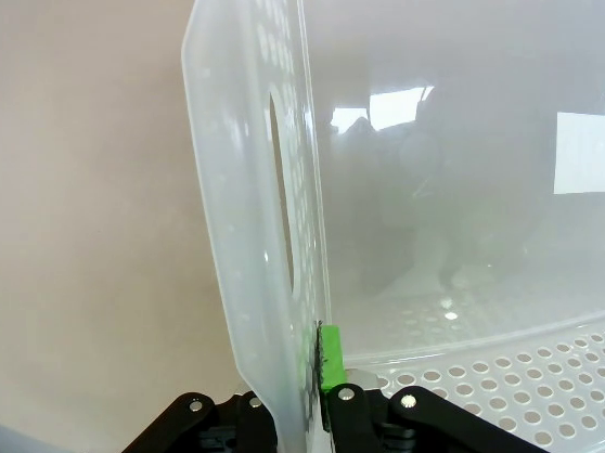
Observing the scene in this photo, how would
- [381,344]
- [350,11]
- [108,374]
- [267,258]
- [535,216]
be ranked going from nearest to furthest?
[267,258]
[350,11]
[535,216]
[381,344]
[108,374]

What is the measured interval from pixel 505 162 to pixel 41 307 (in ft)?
0.94

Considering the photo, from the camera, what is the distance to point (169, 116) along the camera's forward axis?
168 mm

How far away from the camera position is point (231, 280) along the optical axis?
80 millimetres

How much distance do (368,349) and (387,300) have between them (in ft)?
0.11

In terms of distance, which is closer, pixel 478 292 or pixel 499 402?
pixel 499 402

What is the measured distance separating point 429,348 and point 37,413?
1.110 ft

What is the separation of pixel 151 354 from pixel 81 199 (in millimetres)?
102

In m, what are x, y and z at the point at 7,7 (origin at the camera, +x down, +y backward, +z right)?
(-0.126, -0.152, -0.168)

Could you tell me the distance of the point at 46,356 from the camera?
0.24 m

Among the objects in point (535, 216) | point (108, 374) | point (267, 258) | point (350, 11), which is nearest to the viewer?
point (267, 258)

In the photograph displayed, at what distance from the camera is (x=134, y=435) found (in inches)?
10.06

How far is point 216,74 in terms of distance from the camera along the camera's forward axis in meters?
0.07

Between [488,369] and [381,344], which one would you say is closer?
[488,369]

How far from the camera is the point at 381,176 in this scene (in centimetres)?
16.3

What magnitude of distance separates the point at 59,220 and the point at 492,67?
0.23m

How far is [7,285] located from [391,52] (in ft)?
0.92

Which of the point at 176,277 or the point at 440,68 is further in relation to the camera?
the point at 176,277

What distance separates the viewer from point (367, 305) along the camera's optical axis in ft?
0.61

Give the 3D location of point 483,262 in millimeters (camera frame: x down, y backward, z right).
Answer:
(17, -173, 86)

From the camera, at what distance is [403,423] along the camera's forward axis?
8.9 cm

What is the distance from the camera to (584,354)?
0.522ft

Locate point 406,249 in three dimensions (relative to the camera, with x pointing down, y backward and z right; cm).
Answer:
(1.0, -17.3, 4.7)
